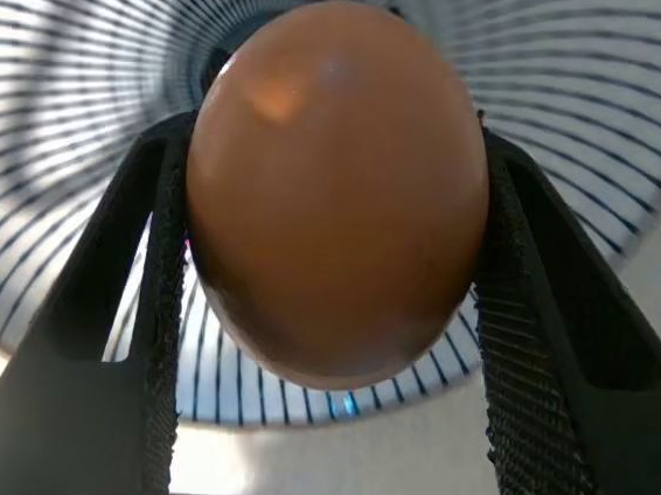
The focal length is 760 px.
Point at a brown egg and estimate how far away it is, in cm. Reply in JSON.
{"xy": [334, 158], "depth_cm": 9.3}
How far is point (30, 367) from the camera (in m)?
0.08
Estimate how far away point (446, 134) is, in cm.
9.8
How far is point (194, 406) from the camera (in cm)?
19.9
